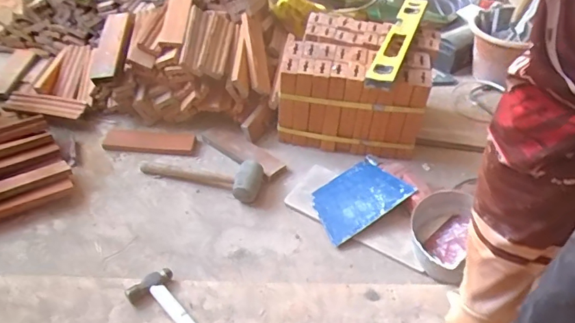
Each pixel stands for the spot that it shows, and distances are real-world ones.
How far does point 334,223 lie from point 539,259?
24.54 inches

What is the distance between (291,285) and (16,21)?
3.780 feet

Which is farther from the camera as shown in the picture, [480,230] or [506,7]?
[506,7]

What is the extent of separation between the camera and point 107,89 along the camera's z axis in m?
1.202

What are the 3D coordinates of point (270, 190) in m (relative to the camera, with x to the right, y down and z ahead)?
(-0.039, 0.068, 1.107)

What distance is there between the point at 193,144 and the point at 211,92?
0.139 meters

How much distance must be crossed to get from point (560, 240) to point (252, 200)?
736 millimetres

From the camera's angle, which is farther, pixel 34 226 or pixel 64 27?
pixel 64 27

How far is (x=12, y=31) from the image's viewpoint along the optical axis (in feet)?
4.735

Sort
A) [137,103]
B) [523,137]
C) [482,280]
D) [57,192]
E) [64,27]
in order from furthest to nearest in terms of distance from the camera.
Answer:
[64,27] → [137,103] → [57,192] → [482,280] → [523,137]

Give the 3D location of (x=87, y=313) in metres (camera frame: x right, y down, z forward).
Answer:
(-0.362, 0.275, 0.862)

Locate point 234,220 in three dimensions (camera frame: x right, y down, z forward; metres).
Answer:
(-0.117, 0.129, 1.047)

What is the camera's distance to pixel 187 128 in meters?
1.221

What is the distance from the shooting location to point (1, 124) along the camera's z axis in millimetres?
1151

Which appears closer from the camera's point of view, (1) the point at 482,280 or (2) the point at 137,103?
(1) the point at 482,280

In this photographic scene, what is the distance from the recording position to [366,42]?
116.6cm

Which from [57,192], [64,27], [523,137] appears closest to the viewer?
[523,137]

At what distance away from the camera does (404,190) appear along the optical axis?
1.048 meters

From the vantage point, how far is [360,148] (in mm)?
1187

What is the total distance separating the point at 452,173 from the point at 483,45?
1.485ft

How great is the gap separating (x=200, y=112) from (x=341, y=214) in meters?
0.454

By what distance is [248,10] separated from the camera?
130.2 cm

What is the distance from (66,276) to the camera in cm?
92.8
